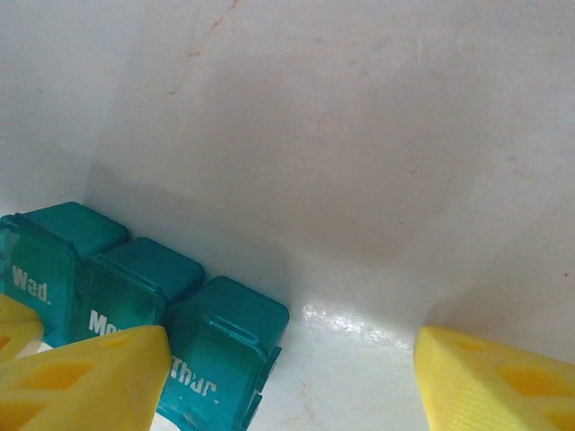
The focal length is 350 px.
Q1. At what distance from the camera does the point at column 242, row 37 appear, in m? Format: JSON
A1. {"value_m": 0.087}

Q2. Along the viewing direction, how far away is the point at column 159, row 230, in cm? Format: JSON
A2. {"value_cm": 11.1}

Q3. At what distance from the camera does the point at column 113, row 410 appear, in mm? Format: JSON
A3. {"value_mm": 69}

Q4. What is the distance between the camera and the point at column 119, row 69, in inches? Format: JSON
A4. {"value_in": 4.0}

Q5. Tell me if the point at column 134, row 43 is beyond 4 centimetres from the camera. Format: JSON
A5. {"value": true}

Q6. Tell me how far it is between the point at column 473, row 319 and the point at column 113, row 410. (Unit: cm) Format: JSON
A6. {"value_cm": 8.4}

